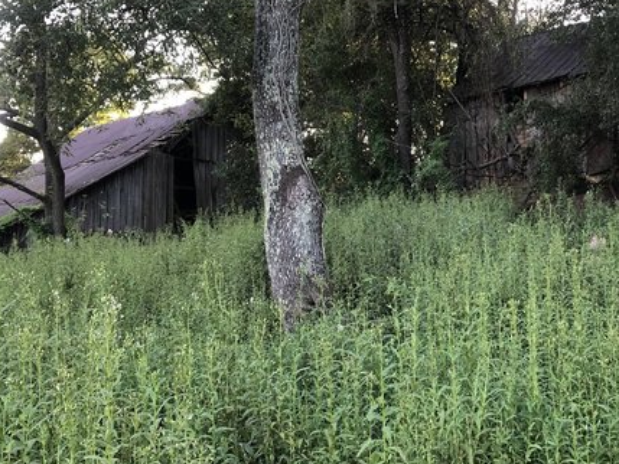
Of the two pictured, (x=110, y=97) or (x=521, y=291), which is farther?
(x=110, y=97)

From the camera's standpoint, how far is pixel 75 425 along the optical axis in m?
3.25

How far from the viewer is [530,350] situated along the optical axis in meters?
4.34

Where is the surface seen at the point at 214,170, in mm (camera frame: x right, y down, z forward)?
(-3027, -1984, 23337)

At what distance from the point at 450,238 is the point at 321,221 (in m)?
1.62

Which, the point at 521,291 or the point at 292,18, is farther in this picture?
the point at 292,18

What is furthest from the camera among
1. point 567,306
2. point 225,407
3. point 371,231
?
point 371,231

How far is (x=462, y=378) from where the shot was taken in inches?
159

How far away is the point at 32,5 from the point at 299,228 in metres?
8.74

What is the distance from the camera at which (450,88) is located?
1898cm

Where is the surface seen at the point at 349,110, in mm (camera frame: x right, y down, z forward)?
(1089, -3248, 18977)

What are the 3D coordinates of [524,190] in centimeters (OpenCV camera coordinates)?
(479, -92, 1565)

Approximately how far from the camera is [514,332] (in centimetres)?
473

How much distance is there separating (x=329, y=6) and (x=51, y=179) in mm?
8595

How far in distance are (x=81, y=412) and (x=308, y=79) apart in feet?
55.0

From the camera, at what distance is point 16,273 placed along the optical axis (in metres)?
8.64

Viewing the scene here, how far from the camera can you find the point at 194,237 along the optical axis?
419 inches

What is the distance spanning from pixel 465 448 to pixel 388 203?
880 cm

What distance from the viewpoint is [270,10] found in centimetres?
850

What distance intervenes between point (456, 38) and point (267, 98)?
1130 cm

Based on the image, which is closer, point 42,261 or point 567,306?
point 567,306

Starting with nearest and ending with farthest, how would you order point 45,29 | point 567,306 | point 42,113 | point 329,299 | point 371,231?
point 567,306 → point 329,299 → point 371,231 → point 45,29 → point 42,113

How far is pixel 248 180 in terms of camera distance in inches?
876
